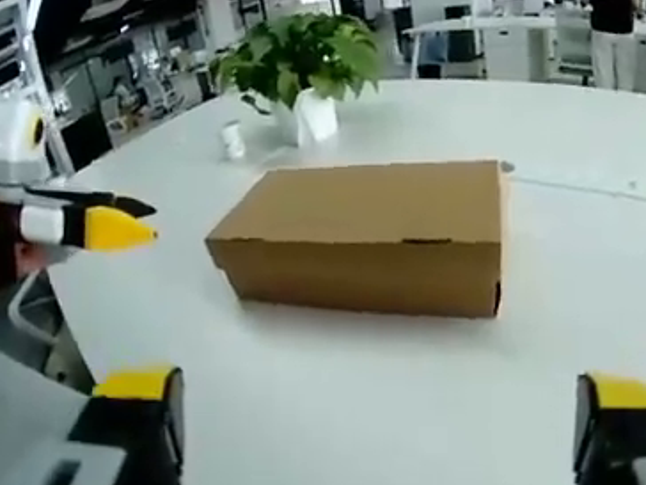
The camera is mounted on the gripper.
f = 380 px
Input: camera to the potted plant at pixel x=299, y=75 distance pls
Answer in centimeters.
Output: Approximately 69.8 centimeters.
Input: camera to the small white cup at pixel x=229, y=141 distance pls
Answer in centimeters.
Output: Approximately 85.4 centimeters.
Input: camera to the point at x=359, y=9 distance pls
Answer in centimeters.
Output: Approximately 527.0 centimeters.
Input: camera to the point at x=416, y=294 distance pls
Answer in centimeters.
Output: Approximately 33.2 centimeters.
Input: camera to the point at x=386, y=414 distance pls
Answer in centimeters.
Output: Approximately 27.4 centimeters.
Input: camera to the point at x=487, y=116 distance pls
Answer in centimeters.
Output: Approximately 74.1 centimeters.
